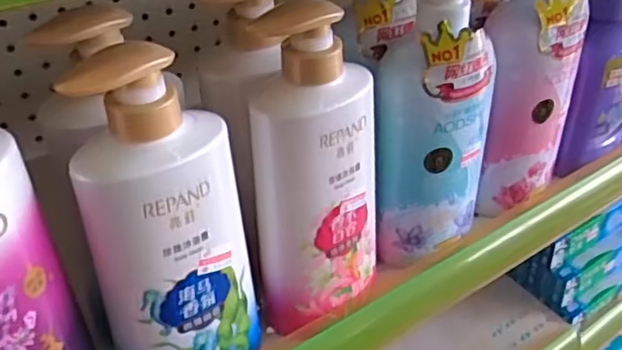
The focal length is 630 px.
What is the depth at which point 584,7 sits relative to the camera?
44.9 cm

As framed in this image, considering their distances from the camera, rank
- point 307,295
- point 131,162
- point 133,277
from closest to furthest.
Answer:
point 131,162 → point 133,277 → point 307,295

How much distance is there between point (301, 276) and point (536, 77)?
227 millimetres

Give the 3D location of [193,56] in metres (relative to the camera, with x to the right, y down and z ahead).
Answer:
(-0.072, -0.073, 0.392)

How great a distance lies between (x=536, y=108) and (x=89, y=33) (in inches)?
12.82

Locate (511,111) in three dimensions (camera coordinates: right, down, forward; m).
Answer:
(0.156, -0.049, 0.477)

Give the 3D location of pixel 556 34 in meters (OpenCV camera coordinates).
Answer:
(0.181, -0.104, 0.449)

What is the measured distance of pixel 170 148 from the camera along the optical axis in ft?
1.052

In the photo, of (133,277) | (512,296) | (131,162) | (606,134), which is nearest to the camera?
(131,162)

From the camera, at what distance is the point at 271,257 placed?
0.421 m

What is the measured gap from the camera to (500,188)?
0.520m

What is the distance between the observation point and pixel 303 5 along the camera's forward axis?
1.144 ft

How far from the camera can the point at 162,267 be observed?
34.4 centimetres

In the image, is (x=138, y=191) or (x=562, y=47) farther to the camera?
(x=562, y=47)

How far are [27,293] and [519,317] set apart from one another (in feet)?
2.181

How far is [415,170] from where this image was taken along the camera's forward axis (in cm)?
44.1

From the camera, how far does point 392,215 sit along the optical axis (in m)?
0.472

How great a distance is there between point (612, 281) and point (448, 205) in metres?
0.526

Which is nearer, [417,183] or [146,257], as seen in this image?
[146,257]

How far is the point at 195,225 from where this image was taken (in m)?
0.342

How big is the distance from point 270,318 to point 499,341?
45.0cm

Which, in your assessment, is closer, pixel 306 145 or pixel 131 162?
pixel 131 162

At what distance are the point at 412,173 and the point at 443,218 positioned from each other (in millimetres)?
54
